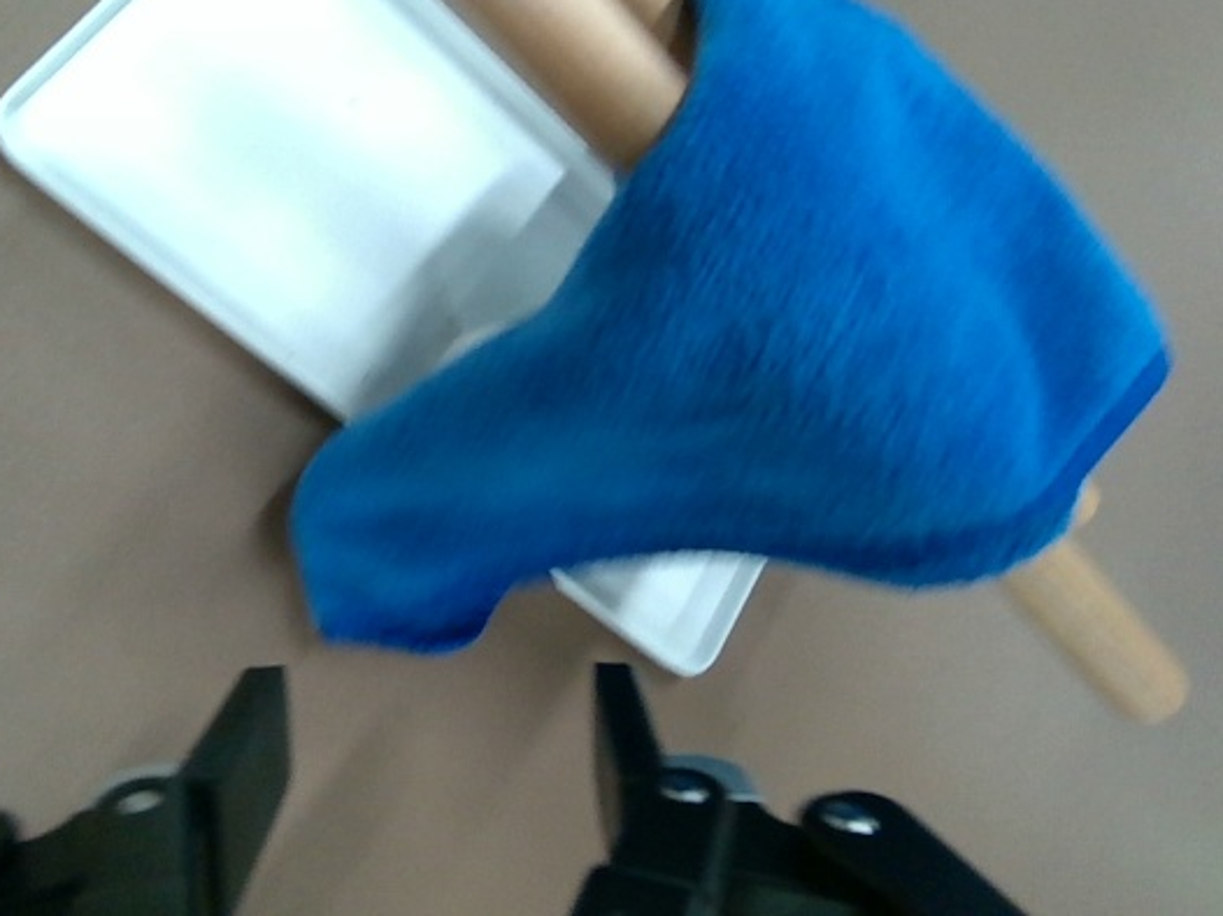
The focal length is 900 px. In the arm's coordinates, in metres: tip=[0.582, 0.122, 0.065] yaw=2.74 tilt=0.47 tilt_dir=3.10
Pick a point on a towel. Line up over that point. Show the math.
Towel: at (845, 345)
Going straight down, the gripper lands at: (361, 649)
Gap right in the image ~ 0.037 m
Gap up in the image ~ 0.061 m
Image right, in the arm's axes = (cos(yaw), sin(yaw)) = (cos(2.74), sin(2.74)) = (-0.920, 0.391)
Image up, in the arm's axes = (-sin(yaw), cos(yaw)) = (-0.391, -0.920)
Move = gap right * image right + gap up * image up = 0.037 * (-0.920, 0.391) + 0.061 * (-0.391, -0.920) = (-0.058, -0.042) m
Goal = tip + move = (0.582, 0.122) + (-0.058, -0.042) = (0.524, 0.080) m
Distance to move = sqrt((-0.058)**2 + (-0.042)**2) = 0.072 m
Already lined up (within 0.02 m)? 0.072 >= 0.02, so no
